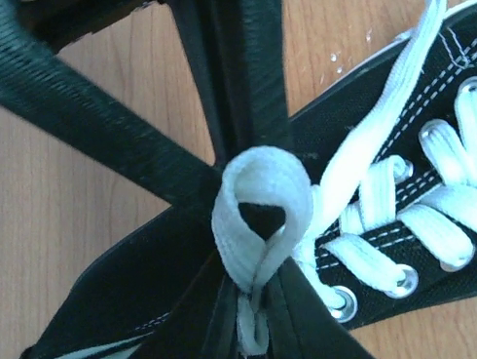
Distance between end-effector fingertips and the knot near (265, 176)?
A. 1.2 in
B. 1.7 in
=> A
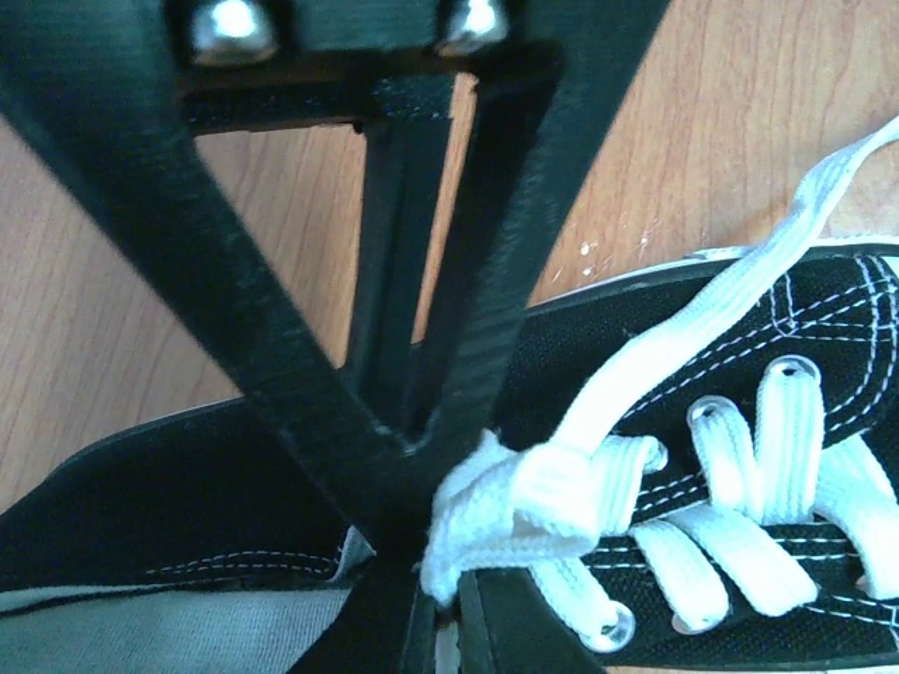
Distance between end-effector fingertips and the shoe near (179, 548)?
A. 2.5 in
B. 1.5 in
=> A
